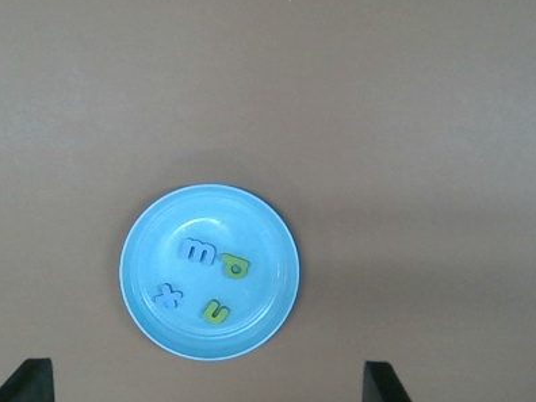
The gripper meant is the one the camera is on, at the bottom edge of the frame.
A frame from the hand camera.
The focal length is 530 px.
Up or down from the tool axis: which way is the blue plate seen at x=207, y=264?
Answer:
down
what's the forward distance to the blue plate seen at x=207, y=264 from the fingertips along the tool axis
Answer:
roughly 43.6 cm
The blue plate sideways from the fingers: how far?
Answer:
left by 2.9 cm
